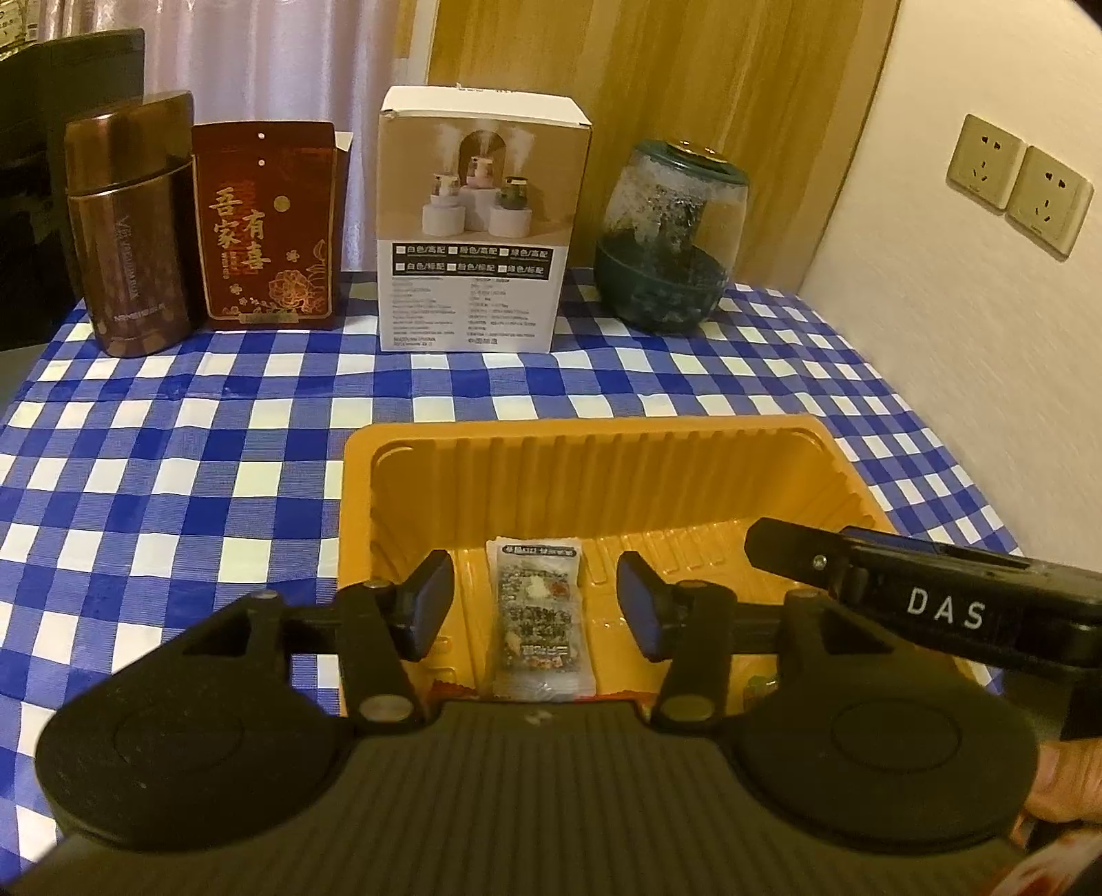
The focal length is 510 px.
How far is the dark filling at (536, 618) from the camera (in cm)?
22.9
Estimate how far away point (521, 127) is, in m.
0.28
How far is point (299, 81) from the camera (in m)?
0.91
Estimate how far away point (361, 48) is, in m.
0.88
